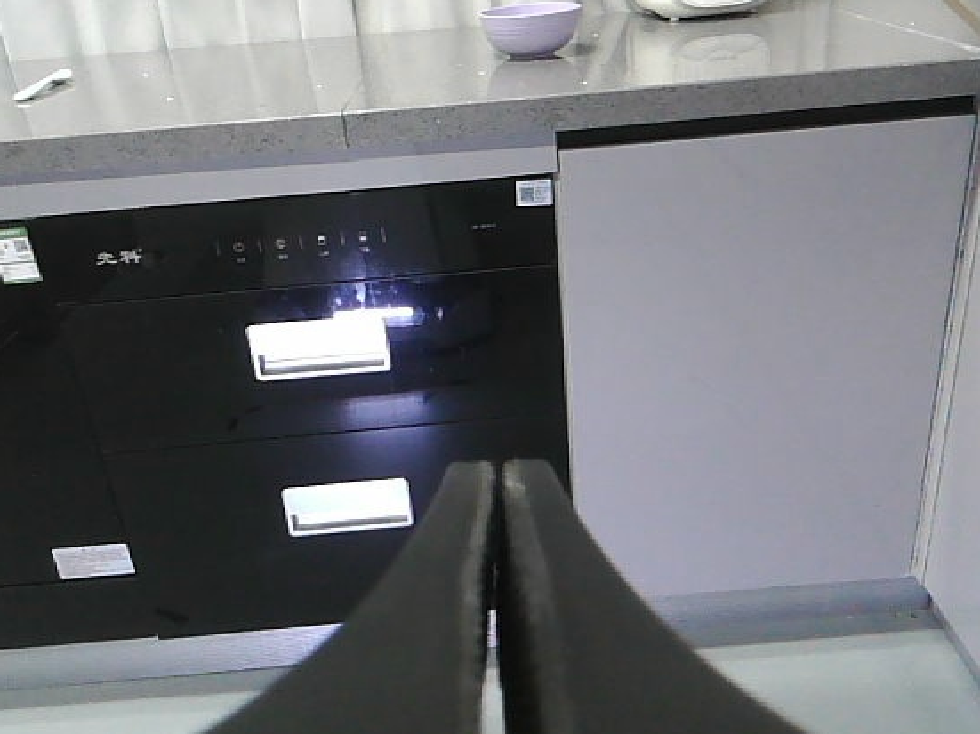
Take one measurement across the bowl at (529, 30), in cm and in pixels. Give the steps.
Actual size ≈ 11.9 cm
Edge pixels: (484, 30), (575, 30)
Apparent size = 575 - 484 = 91 px
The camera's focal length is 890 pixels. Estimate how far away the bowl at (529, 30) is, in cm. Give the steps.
Distance from the camera = focal length × actual size / apparent size = 890 × 11.9 / 91 = 116.4 cm
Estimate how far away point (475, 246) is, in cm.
103.3
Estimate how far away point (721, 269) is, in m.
1.06
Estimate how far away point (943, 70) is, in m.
0.95
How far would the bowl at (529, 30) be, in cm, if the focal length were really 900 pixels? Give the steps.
Distance from the camera = focal length × actual size / apparent size = 900 × 11.9 / 91 = 117.7 cm
